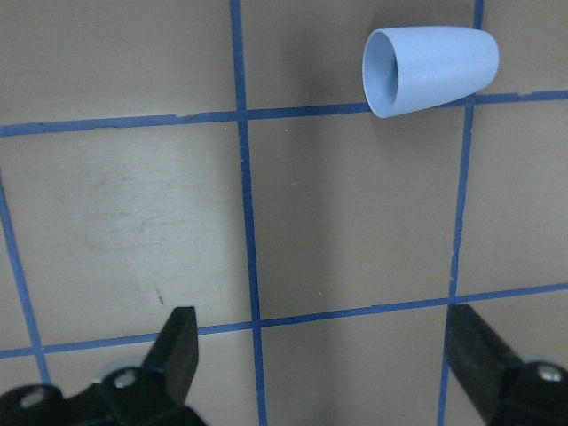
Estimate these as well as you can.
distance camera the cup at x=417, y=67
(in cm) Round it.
35 cm
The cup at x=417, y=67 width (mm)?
68 mm
